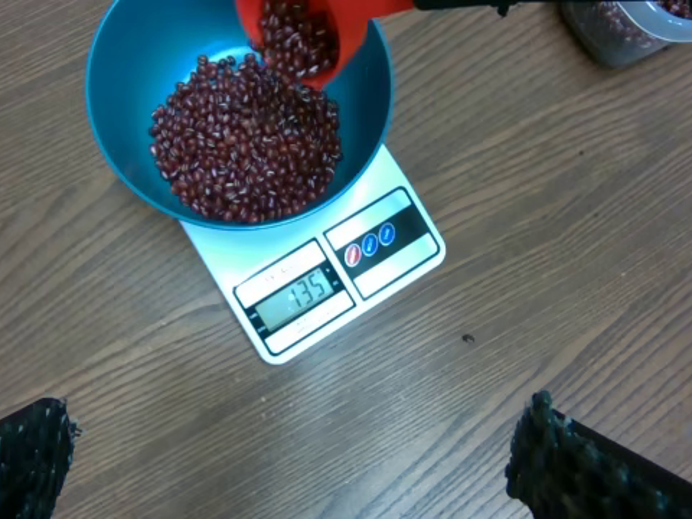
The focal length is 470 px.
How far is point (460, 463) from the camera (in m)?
0.328
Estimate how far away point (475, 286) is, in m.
0.348
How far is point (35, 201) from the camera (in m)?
0.340
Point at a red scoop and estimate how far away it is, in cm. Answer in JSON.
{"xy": [353, 20], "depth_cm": 19.0}
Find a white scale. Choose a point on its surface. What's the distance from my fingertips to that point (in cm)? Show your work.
Where the fingertips would meet: pixel (296, 427), depth ≈ 9.5 cm
White scale: pixel (303, 273), depth ≈ 32.2 cm
Ahead = object depth - fingertip depth = 32.2 - 9.5 = 22.7 cm
Right of the fingertips ≈ 0.3 cm
Down from the fingertips ≈ -2.6 cm
Total distance = √(ahead² + right² + down²) = √(22.7² + 0.3² + (-2.6)²) = 22.9 cm
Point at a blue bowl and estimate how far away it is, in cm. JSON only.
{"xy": [152, 36], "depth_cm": 28.7}
